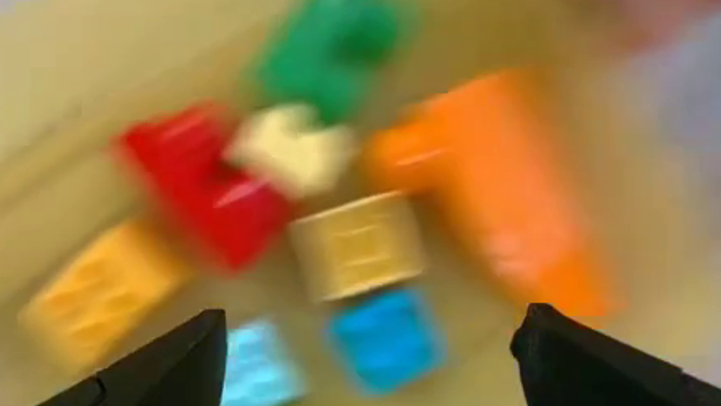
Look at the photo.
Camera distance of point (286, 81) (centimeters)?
18.8 centimeters
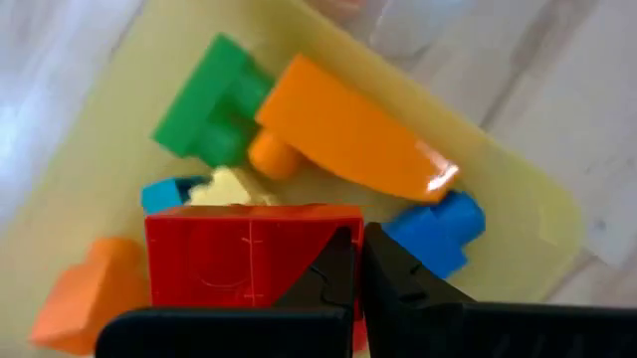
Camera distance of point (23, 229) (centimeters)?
21.0 centimeters
